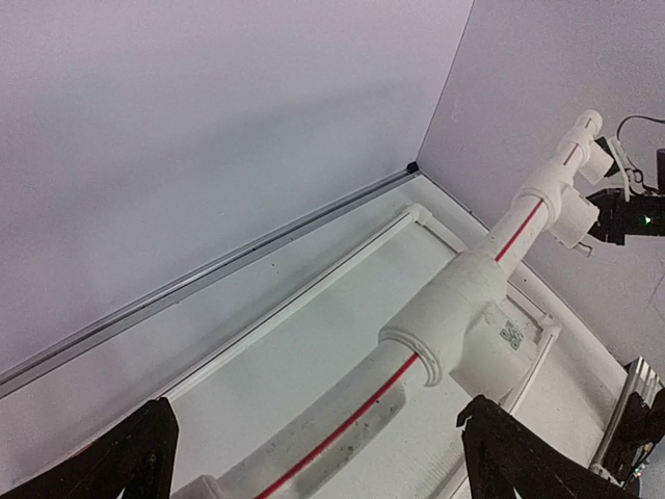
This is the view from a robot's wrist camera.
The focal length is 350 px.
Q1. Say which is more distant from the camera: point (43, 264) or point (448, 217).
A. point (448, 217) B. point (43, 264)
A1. A

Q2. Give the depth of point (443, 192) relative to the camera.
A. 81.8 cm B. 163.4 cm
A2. A

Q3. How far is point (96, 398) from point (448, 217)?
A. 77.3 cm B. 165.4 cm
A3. A

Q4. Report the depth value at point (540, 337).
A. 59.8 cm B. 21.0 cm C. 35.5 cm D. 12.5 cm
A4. A

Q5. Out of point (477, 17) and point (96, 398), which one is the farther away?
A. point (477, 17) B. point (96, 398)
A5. A

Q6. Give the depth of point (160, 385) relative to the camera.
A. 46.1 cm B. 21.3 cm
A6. A

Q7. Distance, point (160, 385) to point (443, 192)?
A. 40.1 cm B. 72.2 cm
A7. B

